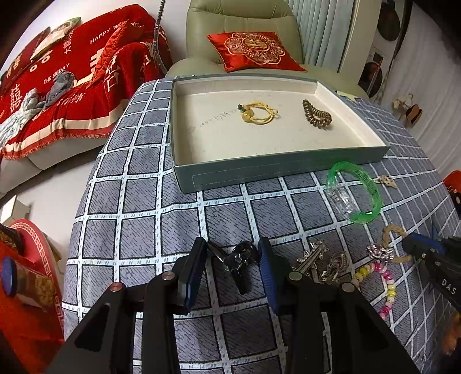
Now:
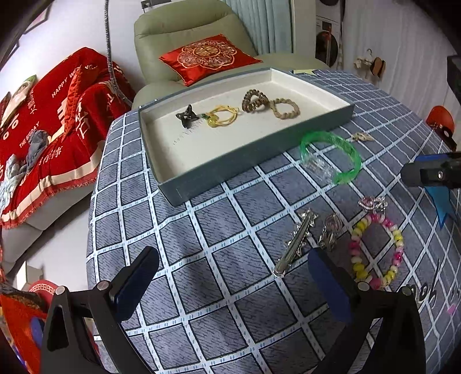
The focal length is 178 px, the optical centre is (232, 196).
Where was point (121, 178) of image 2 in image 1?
[135, 145]
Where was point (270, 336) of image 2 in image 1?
[246, 356]
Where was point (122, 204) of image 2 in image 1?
[129, 173]
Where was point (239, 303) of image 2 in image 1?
[226, 317]
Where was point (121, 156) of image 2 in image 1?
[142, 121]
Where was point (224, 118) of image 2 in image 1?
[260, 116]
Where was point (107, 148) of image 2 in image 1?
[129, 108]
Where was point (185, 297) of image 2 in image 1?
hidden
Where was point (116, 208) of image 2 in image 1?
[121, 175]
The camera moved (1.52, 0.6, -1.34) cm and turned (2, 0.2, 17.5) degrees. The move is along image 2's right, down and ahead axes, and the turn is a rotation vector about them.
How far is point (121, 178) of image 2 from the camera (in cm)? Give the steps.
Match in image 1: (135, 145)
Lens distortion: too large to triangulate
Depth by eye ≈ 19.6 cm
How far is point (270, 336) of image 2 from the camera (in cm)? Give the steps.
Match in image 1: (246, 356)
Lens distortion: too large to triangulate
Depth by eye ≈ 9.4 cm
